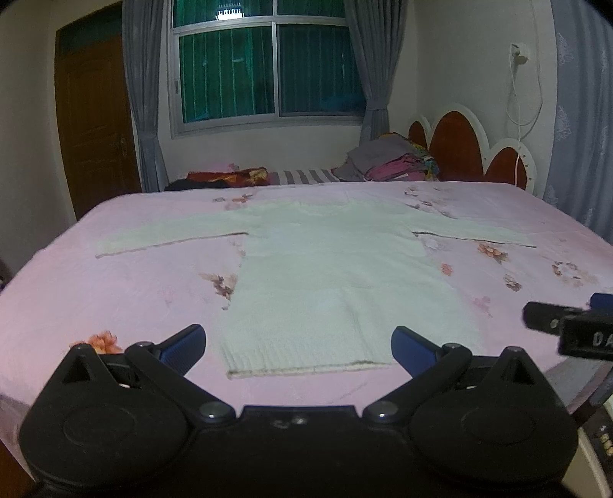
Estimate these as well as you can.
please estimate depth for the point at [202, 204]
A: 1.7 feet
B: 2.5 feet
B

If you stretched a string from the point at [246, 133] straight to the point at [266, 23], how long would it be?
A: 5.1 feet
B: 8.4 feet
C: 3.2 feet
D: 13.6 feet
C

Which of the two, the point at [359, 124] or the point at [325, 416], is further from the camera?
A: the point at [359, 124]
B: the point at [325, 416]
A

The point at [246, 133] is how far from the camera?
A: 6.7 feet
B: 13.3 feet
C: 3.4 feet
A

